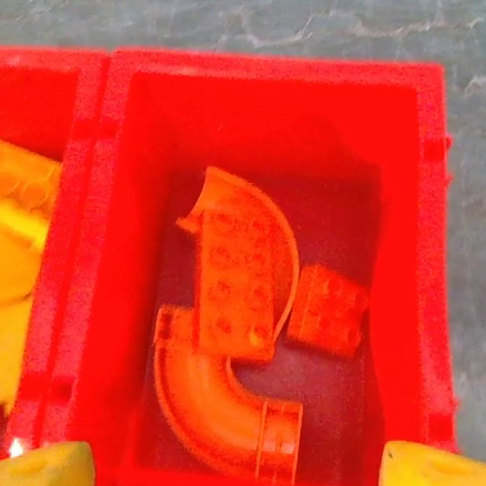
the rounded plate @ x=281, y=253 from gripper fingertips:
14 centimetres
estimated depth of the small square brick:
21 centimetres
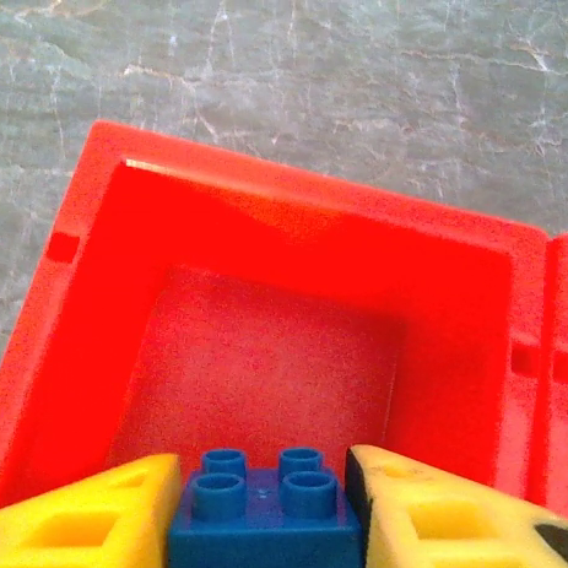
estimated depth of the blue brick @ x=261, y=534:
8 centimetres
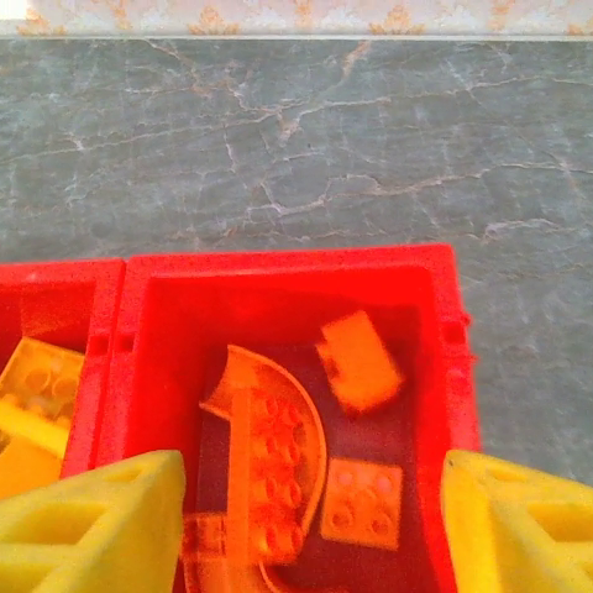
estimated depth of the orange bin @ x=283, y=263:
17 centimetres
